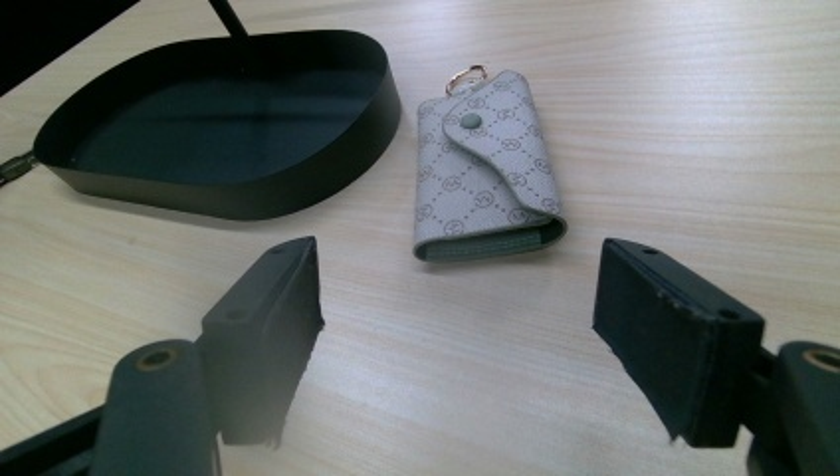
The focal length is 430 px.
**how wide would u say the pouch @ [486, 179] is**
About 6.3 cm.

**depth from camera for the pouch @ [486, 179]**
About 19.1 cm.

